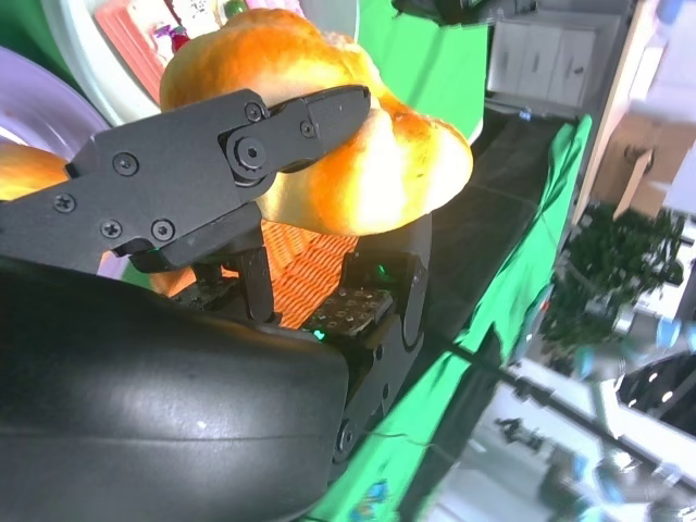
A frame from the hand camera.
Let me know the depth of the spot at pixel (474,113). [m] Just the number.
0.735
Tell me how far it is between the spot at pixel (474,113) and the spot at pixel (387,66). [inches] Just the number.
11.5
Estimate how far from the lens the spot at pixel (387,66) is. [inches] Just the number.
19.6
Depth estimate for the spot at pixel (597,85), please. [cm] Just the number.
194.6
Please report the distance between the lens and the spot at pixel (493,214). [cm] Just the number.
102.6
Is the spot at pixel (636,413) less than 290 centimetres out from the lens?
Yes
